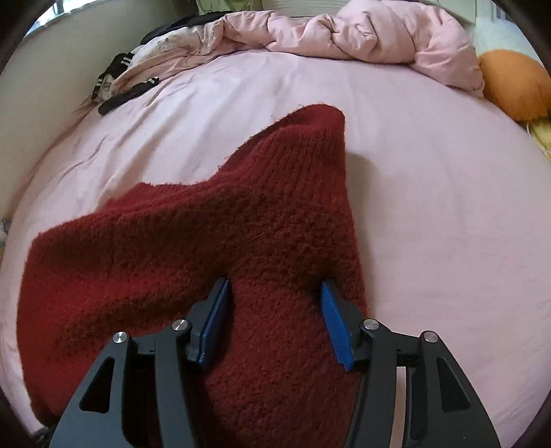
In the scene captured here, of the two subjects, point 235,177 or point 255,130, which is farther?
point 255,130

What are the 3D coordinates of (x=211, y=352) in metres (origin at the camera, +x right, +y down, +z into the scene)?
(-0.025, 0.049, 0.073)

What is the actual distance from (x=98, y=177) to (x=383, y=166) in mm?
363

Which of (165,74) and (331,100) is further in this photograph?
(165,74)

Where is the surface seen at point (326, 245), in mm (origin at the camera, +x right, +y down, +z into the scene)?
(27, 7, 109)

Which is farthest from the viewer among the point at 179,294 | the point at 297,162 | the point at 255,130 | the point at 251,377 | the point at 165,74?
the point at 165,74

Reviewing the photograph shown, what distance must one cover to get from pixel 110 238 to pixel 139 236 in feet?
0.091

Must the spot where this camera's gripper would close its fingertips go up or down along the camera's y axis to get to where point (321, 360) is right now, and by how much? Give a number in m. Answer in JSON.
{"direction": "down", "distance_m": 0.020}

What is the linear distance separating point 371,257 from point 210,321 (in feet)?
0.344

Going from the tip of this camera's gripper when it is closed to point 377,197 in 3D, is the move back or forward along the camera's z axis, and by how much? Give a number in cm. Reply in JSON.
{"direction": "forward", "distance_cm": 2.4}

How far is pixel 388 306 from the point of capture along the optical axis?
111 mm

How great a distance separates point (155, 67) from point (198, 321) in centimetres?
78.8

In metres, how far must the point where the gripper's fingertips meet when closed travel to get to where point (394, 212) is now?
0.105

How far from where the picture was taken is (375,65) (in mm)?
346

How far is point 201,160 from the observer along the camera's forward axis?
205 mm

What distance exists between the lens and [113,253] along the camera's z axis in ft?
0.370

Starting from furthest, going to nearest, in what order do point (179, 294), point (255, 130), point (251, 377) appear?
1. point (255, 130)
2. point (179, 294)
3. point (251, 377)

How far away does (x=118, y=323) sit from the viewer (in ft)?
0.319

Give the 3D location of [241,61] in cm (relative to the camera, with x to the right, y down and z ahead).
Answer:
(-8.5, -44.6, 42.0)

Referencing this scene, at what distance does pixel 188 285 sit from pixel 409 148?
9.45 inches

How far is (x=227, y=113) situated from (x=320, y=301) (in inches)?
10.31

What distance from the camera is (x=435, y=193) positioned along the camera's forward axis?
149 millimetres

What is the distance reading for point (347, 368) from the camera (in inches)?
2.49

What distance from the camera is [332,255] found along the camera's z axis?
0.109m

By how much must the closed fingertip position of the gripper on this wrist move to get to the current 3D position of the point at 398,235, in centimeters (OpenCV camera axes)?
(8.9, -3.4, 0.5)

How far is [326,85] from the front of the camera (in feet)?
0.918

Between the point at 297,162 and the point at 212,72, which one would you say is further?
the point at 212,72
